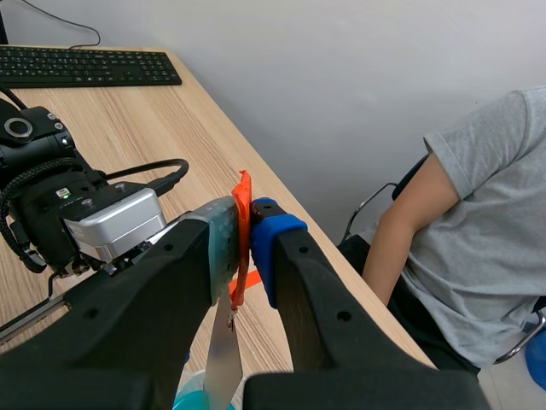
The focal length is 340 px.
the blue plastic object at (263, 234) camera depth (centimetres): 10.7
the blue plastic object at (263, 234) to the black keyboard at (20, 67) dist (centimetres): 72.5
